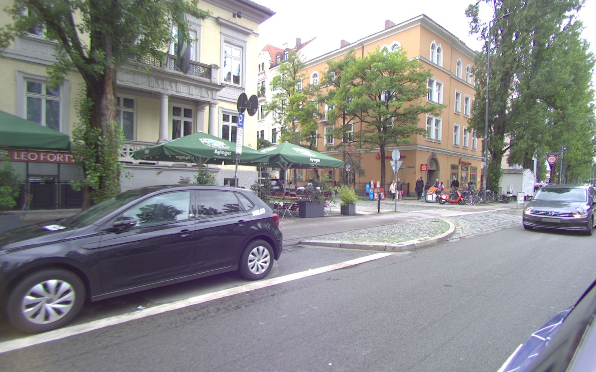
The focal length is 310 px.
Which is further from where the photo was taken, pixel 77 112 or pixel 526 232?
pixel 526 232

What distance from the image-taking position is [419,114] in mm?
28223

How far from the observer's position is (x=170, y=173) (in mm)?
13483

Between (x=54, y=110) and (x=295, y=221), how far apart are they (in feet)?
35.0

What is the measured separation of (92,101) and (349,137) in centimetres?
2554

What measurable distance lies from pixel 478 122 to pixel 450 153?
6.45 m

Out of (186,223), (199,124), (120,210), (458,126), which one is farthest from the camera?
(458,126)

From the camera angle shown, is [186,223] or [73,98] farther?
[73,98]

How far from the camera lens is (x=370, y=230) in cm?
886

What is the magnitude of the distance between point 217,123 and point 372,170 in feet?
70.7

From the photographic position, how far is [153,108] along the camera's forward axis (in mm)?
14562

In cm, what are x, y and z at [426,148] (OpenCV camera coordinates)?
(1329, -321, 3082)

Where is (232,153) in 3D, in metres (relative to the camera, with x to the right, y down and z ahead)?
(-1.93, -0.85, 9.57)

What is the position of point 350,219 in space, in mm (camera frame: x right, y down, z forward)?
(2060, 1302, 11200)

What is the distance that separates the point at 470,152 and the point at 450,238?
1373 inches

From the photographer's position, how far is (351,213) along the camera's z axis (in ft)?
43.9

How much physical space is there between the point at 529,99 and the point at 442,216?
58.9ft

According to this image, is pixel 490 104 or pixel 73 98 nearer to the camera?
pixel 73 98

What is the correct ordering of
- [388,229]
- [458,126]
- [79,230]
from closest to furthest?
[79,230]
[388,229]
[458,126]

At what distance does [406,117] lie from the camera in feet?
90.9

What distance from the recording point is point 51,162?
12.1 metres

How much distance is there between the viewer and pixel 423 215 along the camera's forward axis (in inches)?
514

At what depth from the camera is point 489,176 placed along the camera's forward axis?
2513 centimetres
